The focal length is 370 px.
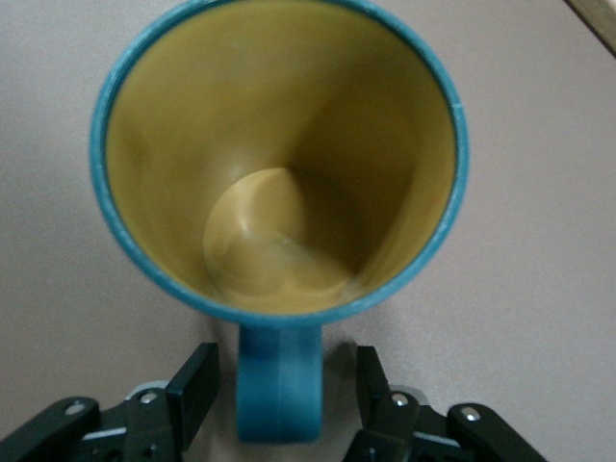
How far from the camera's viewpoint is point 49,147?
0.177 meters

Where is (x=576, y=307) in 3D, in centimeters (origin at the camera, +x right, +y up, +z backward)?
(12.6, -3.4, -17.5)

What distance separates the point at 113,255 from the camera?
16.5cm

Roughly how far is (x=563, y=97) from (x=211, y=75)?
203 mm

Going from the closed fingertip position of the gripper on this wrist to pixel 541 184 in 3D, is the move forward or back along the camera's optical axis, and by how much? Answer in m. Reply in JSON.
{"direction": "forward", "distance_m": 0.028}

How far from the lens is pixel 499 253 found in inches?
7.08

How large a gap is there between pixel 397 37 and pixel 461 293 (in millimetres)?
122

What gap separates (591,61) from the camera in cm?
21.8

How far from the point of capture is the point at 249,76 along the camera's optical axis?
0.364 ft

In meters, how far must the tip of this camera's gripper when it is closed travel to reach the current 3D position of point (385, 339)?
0.046

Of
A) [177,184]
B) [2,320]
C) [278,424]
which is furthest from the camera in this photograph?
[2,320]

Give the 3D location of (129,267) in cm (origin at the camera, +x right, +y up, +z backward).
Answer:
(-8.0, -1.4, -16.4)

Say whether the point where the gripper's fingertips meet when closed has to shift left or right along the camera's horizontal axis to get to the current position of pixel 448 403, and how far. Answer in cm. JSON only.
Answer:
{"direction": "right", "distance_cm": 6.9}

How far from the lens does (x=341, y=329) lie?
0.539 ft

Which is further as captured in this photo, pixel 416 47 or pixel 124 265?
pixel 124 265

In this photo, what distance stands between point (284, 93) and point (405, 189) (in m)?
0.050

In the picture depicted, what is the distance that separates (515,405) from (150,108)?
7.09 inches

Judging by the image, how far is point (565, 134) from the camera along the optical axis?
202 mm

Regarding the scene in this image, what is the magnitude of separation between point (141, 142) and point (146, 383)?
10.3cm

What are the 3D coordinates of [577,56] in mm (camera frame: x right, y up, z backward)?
(157, 105, -218)

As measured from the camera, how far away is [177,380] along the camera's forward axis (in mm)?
126

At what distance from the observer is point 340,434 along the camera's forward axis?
0.501 ft

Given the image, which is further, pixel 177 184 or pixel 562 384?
pixel 562 384

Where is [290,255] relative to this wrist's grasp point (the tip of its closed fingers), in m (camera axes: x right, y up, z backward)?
(0.001, 0.053, 0.000)

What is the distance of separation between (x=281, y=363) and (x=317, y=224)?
0.311 feet

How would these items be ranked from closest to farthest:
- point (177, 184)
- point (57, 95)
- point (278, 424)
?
point (278, 424) → point (177, 184) → point (57, 95)

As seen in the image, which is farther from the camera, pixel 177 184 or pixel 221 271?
pixel 221 271
